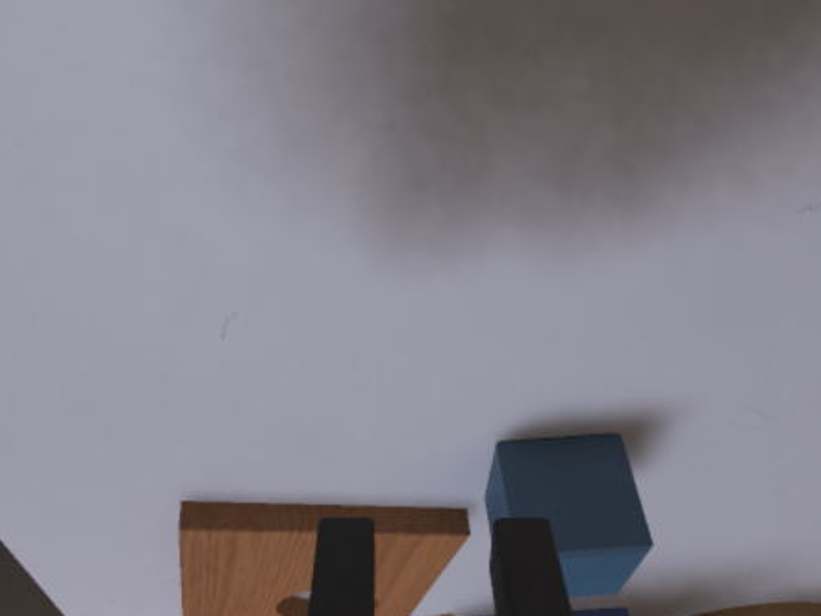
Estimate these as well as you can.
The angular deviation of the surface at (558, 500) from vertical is 0 deg.
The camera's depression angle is 40 deg.
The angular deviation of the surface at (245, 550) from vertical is 90 deg.
